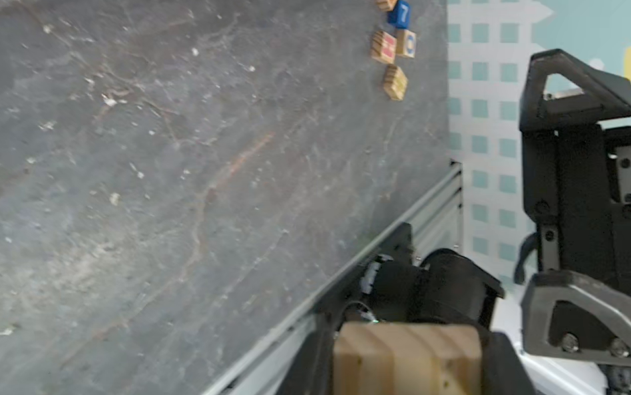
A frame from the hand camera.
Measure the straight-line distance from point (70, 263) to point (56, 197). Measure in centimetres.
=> 3.7 centimeters
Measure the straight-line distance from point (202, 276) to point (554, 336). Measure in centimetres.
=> 24.9 centimeters
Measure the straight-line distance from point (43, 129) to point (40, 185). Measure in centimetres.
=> 2.8 centimeters
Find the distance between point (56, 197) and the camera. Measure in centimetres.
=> 27.9 centimeters
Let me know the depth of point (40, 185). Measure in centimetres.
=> 27.1 centimeters
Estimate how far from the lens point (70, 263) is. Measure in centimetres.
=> 29.3 centimeters
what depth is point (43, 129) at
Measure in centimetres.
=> 26.6 centimeters
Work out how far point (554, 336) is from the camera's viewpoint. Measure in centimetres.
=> 20.6 centimeters
